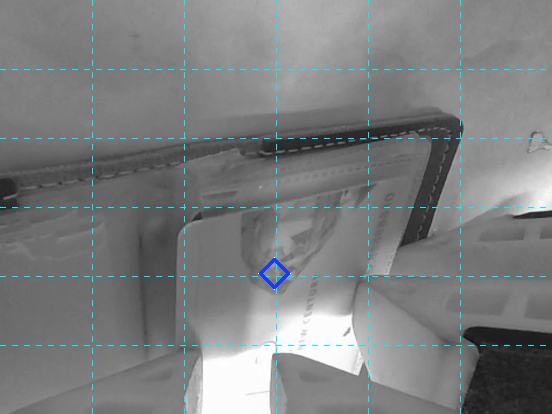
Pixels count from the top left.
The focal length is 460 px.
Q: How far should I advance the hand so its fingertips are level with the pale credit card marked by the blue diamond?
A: 0.8cm
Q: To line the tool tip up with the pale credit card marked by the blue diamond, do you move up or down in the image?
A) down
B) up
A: B)
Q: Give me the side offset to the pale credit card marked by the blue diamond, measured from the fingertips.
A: 0.8cm to the right
